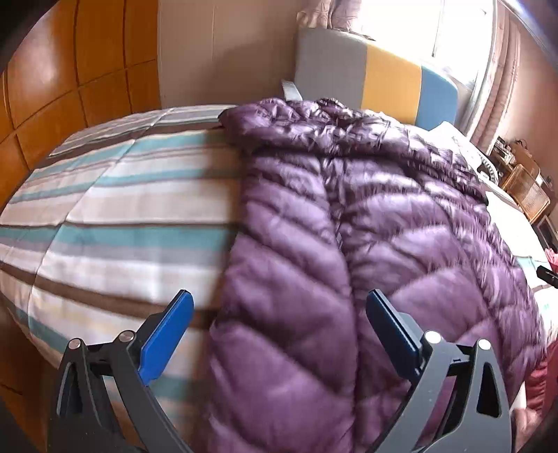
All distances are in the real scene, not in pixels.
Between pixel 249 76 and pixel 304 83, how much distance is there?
474mm

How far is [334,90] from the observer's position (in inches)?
35.31

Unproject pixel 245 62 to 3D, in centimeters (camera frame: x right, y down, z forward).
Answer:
(-19.7, -106.9, 105.6)

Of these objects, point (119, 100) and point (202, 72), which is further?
point (202, 72)

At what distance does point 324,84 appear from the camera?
2.893 feet

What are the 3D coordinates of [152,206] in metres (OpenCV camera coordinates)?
(-0.130, -0.026, 0.201)

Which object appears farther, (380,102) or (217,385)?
(380,102)

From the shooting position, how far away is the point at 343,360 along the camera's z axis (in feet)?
0.364

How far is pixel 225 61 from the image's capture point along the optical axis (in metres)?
1.046

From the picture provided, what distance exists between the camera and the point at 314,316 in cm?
12.8

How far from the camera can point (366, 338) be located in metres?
0.120

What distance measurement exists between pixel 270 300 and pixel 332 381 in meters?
0.067

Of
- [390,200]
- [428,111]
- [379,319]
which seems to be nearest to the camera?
[379,319]

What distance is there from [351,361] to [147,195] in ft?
0.815

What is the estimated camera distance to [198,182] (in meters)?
0.234

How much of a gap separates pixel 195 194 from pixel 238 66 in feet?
4.382

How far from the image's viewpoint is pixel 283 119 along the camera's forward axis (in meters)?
0.278

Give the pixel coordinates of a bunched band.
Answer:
[313, 129]
